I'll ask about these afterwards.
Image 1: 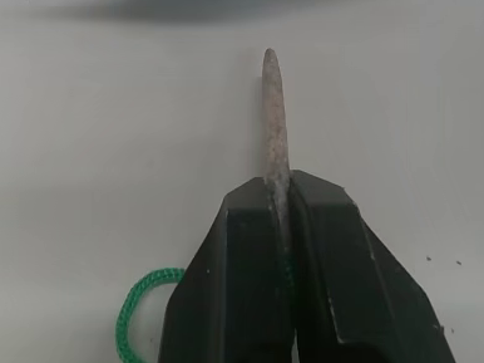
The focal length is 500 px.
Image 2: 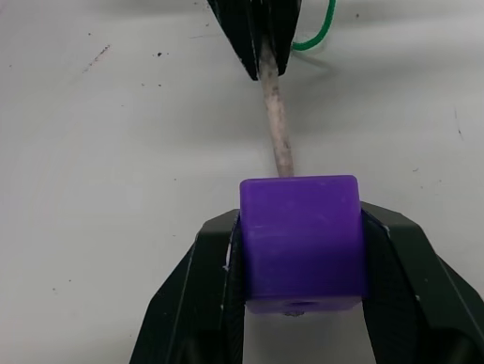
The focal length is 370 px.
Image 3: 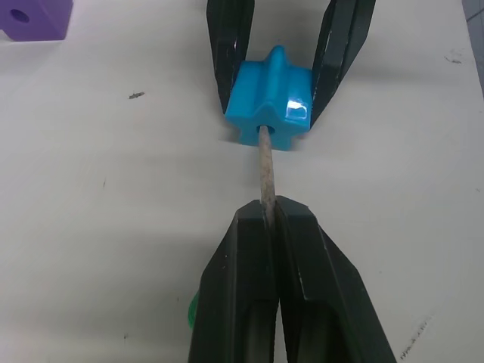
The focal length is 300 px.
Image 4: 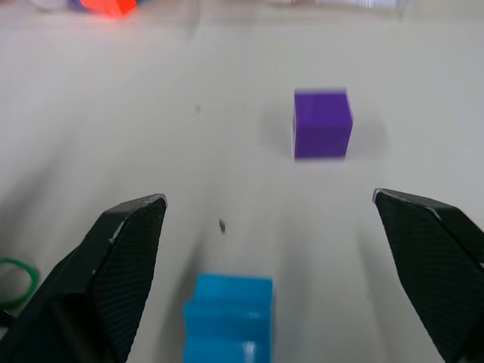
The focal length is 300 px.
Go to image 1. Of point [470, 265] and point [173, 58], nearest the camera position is point [470, 265].
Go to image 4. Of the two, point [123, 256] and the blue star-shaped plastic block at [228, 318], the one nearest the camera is point [123, 256].
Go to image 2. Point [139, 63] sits 138 mm from the camera.
